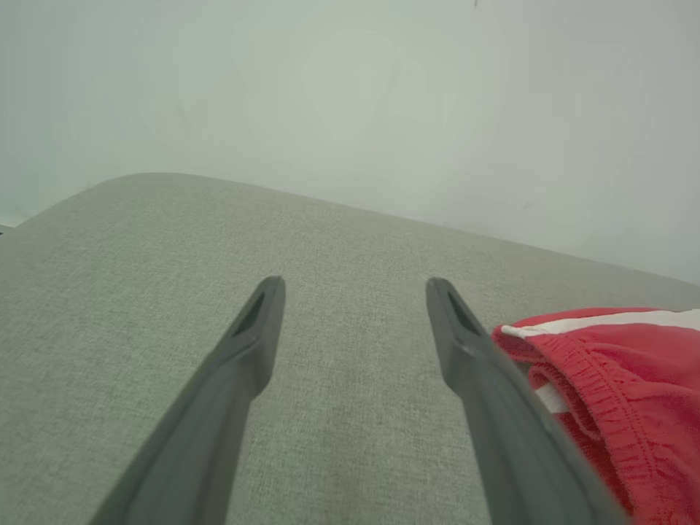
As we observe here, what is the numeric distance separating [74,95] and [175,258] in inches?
20.25

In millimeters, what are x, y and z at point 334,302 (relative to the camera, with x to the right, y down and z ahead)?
(-11, 29, 259)

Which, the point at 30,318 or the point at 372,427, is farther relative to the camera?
the point at 30,318

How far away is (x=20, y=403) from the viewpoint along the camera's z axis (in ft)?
0.543

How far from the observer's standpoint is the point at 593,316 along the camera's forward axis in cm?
24.5

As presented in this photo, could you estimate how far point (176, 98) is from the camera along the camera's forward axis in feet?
1.847

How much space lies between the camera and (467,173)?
23.09 inches

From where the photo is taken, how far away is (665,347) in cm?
20.6

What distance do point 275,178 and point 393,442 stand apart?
52.2cm

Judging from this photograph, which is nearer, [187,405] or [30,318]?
[187,405]

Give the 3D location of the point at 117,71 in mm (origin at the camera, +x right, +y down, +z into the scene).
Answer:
(-368, -303, 547)

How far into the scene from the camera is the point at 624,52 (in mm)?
482

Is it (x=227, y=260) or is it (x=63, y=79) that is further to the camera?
(x=63, y=79)

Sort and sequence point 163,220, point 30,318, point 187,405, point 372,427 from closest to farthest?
point 187,405, point 372,427, point 30,318, point 163,220

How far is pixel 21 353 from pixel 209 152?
0.483 metres

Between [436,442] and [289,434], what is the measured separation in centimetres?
7.8

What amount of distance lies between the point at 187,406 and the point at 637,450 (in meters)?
0.194

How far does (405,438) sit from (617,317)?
17.0 cm

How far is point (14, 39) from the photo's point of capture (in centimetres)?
53.0

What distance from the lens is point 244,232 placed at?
327 millimetres

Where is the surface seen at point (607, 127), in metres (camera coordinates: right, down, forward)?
(0.388, -0.203, 0.531)

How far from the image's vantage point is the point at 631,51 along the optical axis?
18.93 inches

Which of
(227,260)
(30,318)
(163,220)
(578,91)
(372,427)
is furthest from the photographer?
(578,91)
